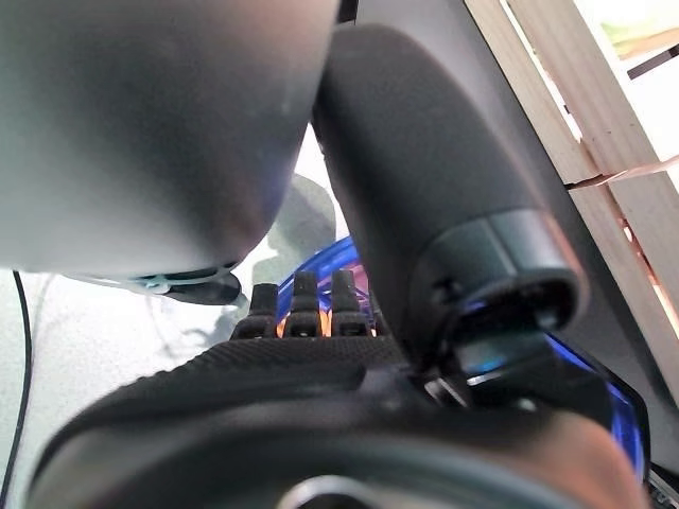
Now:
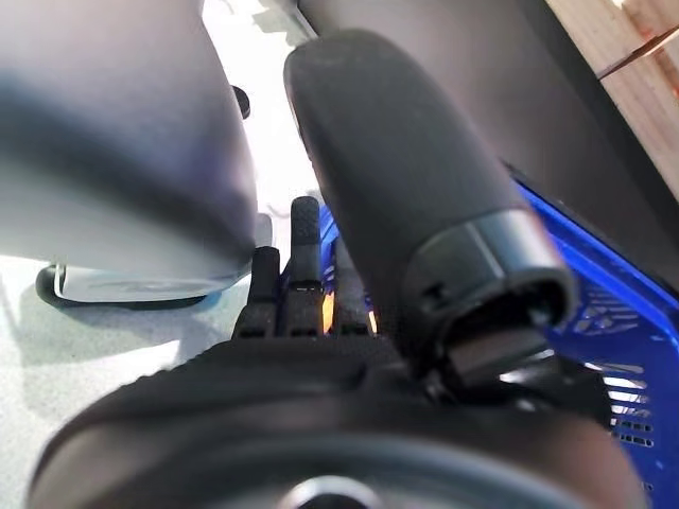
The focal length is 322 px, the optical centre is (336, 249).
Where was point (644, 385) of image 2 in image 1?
hidden
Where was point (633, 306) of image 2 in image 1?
hidden
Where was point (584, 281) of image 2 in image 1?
hidden
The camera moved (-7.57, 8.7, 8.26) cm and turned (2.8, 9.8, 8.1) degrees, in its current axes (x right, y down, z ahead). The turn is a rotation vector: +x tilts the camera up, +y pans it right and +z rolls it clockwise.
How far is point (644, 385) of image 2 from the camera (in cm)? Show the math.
Match in image 1: hidden, so can't triangulate
Depth ≈ 35.2 cm
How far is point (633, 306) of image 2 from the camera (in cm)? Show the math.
Match in image 1: hidden, so can't triangulate
Depth ≈ 31.4 cm
